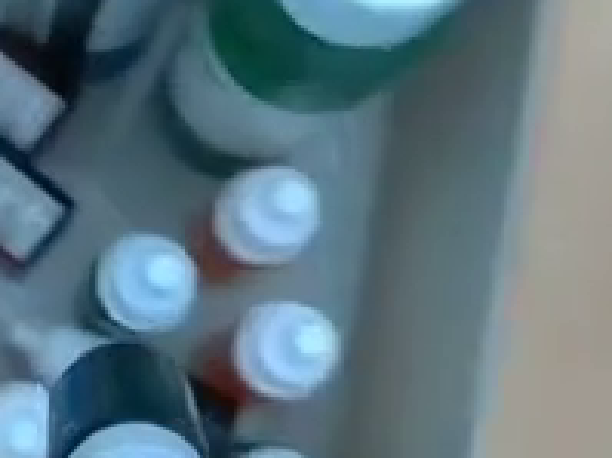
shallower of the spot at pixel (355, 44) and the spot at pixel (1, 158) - The spot at pixel (355, 44)
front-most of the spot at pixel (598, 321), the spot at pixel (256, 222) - The spot at pixel (256, 222)
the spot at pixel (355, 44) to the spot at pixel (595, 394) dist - 132 mm
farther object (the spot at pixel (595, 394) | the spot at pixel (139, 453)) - The spot at pixel (595, 394)
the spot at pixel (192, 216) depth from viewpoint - 219 mm
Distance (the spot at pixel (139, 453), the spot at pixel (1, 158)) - 107 mm
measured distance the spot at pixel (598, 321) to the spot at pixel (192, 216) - 96 mm
